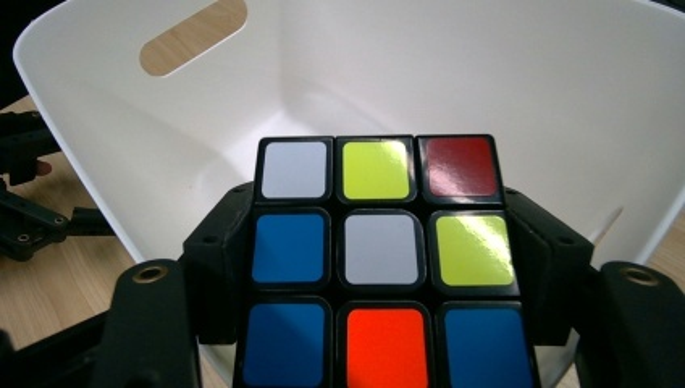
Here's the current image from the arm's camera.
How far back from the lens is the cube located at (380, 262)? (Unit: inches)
about 3.0 inches
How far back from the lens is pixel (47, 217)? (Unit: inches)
about 9.1 inches
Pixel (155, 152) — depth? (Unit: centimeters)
about 24.8 centimeters
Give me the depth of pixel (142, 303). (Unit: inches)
about 2.3 inches
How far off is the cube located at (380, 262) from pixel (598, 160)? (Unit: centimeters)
about 14.9 centimeters
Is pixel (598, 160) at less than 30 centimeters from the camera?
yep
